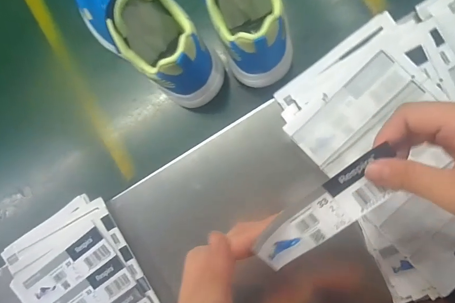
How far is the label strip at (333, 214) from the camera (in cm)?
23.6
